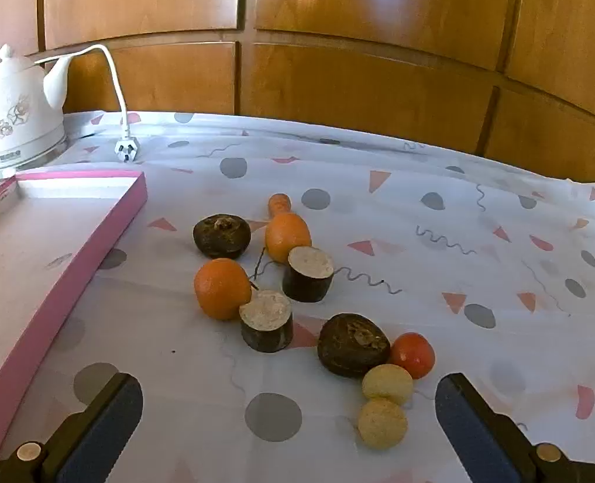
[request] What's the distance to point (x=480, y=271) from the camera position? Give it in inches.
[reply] About 12 inches
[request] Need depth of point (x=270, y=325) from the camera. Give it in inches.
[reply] About 8 inches
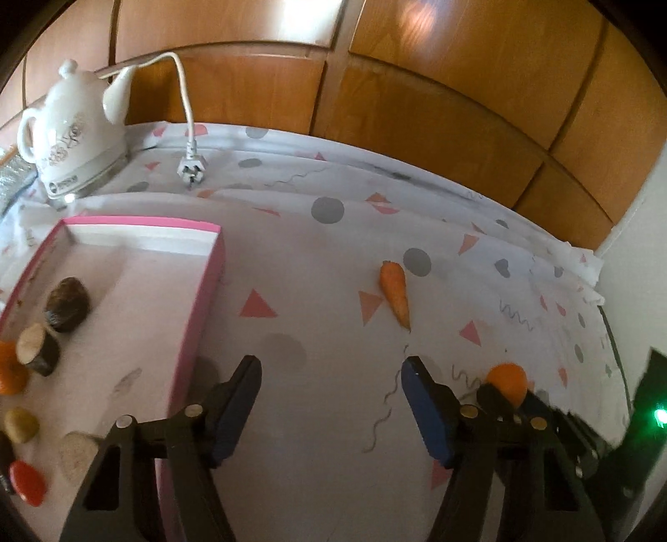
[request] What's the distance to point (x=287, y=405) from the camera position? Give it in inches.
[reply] About 5 inches
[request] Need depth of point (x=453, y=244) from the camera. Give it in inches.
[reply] About 10 inches
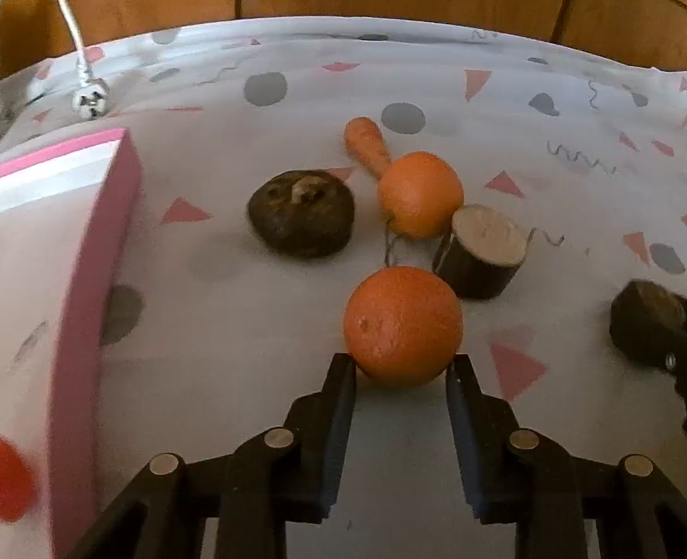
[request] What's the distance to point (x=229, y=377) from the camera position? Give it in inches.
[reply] About 5 inches
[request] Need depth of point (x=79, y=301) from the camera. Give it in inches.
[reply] About 5 inches
